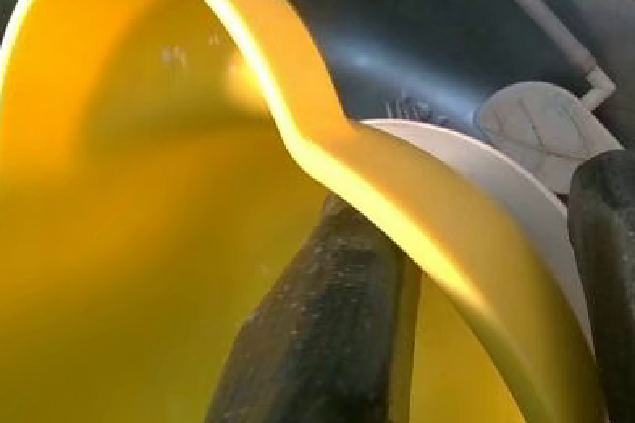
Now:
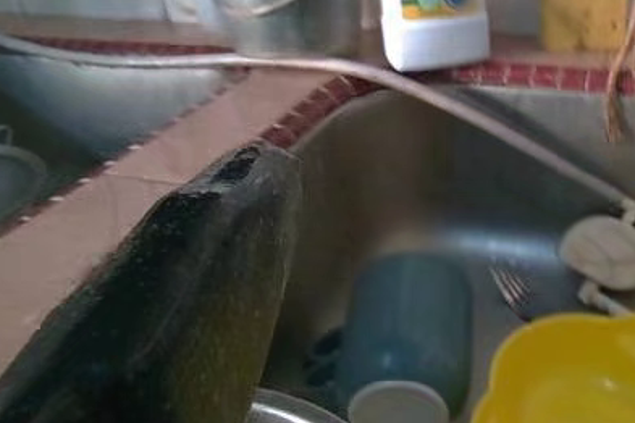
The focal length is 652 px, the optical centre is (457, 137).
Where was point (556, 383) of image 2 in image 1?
hidden
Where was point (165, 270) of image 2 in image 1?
on the gripper
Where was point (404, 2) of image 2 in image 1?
out of view
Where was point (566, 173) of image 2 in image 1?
[525, 6]
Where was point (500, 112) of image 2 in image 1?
out of view
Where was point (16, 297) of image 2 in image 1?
out of view
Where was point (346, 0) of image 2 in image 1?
out of view
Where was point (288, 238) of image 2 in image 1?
on the gripper
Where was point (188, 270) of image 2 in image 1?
on the gripper
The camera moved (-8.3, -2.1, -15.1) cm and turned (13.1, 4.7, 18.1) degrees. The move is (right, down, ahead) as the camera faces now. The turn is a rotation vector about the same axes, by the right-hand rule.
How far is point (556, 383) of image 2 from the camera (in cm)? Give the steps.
Match in image 1: hidden, so can't triangulate
Depth by eye ≈ 37.4 cm
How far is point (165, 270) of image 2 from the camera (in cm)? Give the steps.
Match in image 1: it moves with the camera, so can't triangulate
Depth by eye ≈ 6.3 cm
